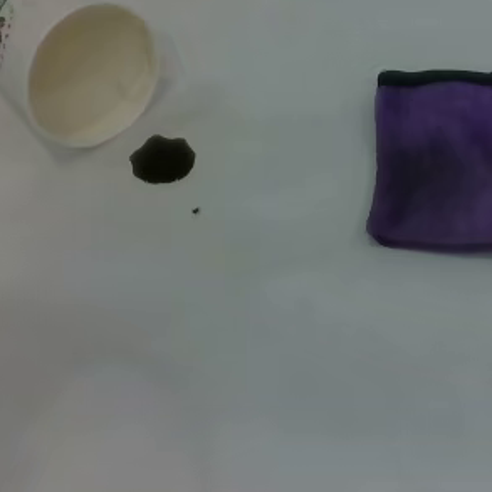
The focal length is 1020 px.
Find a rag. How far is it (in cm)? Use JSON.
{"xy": [462, 163], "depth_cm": 58.5}
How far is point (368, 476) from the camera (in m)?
0.499
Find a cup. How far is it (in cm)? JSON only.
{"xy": [68, 66], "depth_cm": 62.0}
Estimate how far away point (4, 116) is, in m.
0.637
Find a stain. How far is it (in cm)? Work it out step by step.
Position in the image: (162, 160)
Edges: (130, 159), (193, 159)
Size in the image = 193 - 130 = 63 px
True size ≈ 3.9 cm
Depth = focal length × true size / size in the image = 1020 × 3.9 / 63 = 63.1 cm
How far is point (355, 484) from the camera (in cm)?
49.8
